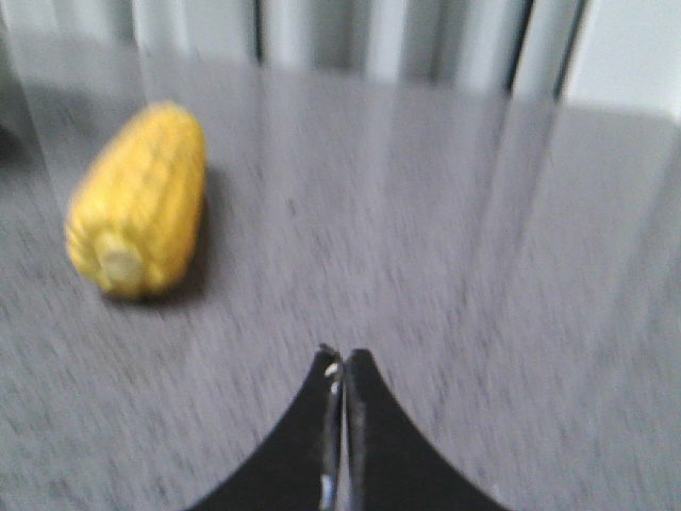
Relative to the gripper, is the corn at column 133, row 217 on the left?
Yes
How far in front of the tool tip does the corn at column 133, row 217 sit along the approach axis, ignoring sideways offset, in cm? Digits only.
10.8
